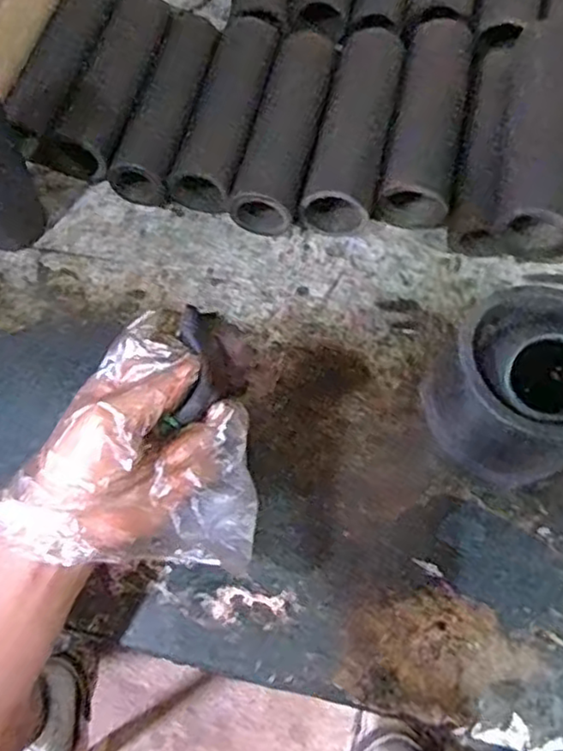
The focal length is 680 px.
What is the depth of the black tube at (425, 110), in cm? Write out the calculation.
Edge pixels: (444, 17), (409, 228)
Real size ≈ 18.1 cm
Size in the image = √((444 − 409)² + (228 − 17)²) = 214 px
Distance from the camera = focal length × real size / size in the image = 680 × 18.1 / 214 = 57.5 cm
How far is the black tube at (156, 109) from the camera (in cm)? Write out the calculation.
Edge pixels: (193, 14), (132, 202)
Real size ≈ 17.7 cm
Size in the image = √((193 − 132)² + (202 − 14)²) = 198 px
Distance from the camera = focal length × real size / size in the image = 680 × 17.7 / 198 = 60.8 cm
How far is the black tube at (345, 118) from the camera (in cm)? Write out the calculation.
Edge pixels: (383, 27), (328, 234)
Real size ≈ 18.3 cm
Size in the image = √((383 − 328)² + (234 − 27)²) = 214 px
Distance from the camera = focal length × real size / size in the image = 680 × 18.3 / 214 = 58.1 cm
